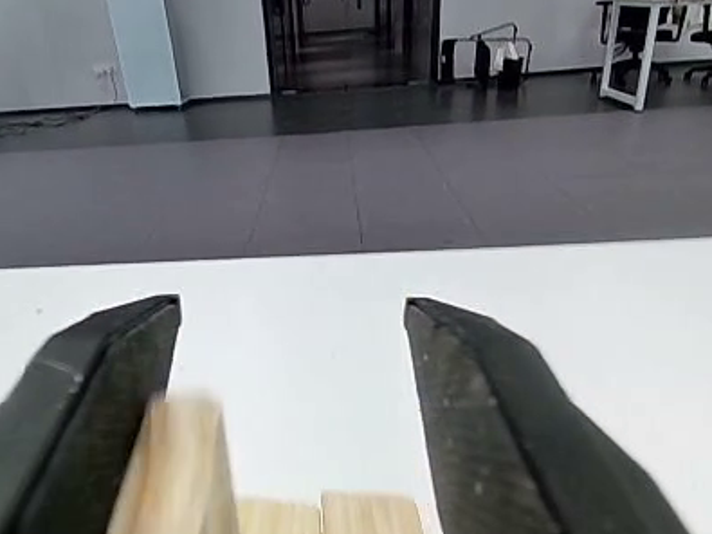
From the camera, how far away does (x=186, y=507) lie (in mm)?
66

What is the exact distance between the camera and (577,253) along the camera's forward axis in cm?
42.0

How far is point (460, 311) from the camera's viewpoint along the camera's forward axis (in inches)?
3.33

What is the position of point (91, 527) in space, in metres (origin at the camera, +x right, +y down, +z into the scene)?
(-0.030, 0.030, 0.059)

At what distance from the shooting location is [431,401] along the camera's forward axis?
84 mm

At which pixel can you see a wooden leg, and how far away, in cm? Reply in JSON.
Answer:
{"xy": [173, 515], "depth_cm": 6.5}

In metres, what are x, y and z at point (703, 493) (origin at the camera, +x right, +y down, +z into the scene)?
(0.133, 0.088, 0.226)

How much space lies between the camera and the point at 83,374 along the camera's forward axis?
2.42 inches

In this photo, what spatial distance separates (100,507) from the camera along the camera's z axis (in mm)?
61

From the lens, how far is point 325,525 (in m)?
0.19

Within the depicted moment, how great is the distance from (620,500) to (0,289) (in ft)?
1.48

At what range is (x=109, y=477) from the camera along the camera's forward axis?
0.06 m

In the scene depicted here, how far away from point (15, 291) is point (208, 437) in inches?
15.51
